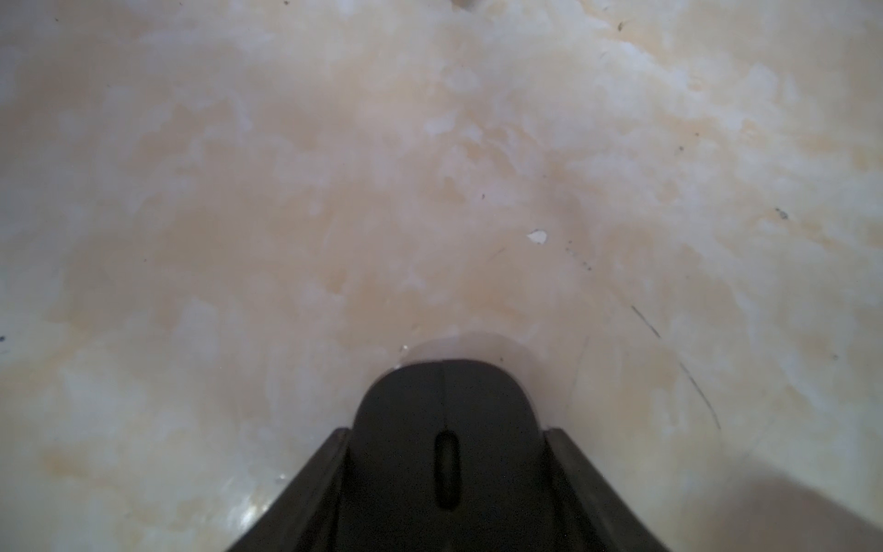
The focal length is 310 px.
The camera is 4.3 in above the floor.
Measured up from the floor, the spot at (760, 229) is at 0.0 in.
